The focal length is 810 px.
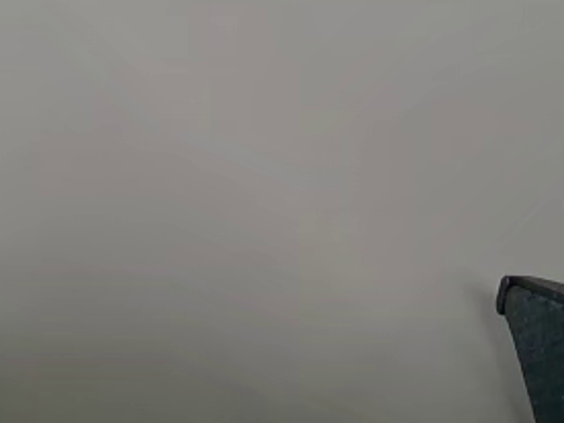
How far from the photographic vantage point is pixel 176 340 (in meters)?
0.106

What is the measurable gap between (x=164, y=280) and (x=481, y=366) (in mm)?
44

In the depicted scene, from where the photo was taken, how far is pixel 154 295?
0.110 meters

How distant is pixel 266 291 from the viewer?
4.45 inches

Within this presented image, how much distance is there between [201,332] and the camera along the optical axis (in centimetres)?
10.8

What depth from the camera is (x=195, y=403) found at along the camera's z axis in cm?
9.9

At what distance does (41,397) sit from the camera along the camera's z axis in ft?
0.316

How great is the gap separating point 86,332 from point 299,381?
0.028 meters

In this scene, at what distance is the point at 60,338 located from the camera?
102mm

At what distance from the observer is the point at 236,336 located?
10.8cm

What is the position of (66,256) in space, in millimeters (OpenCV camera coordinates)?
(-30, 6, 111)

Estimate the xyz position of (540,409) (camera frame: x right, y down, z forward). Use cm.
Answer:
(2.8, 2.2, 9.3)

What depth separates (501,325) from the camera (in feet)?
0.375

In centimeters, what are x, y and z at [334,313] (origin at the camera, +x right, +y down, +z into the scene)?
(0.7, 1.4, 11.2)
